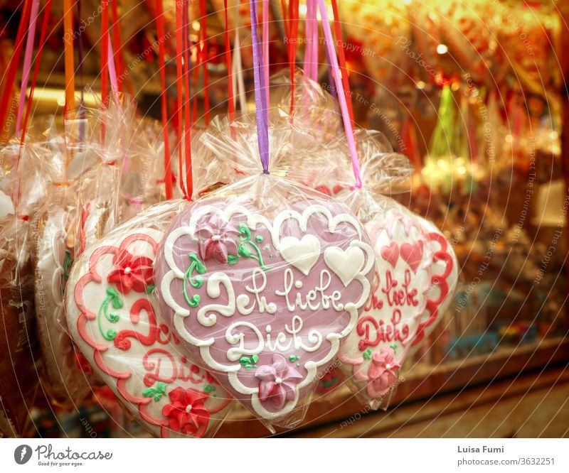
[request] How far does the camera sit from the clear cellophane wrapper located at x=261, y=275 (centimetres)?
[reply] 61.5 centimetres
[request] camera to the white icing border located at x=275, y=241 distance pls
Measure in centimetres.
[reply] 61.9 centimetres
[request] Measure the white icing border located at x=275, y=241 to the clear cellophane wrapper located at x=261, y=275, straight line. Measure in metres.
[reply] 0.025 metres
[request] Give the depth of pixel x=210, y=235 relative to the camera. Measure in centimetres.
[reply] 60.3 centimetres
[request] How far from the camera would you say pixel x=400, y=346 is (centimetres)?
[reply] 72.3 centimetres
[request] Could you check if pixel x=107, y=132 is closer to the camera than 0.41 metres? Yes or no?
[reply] no
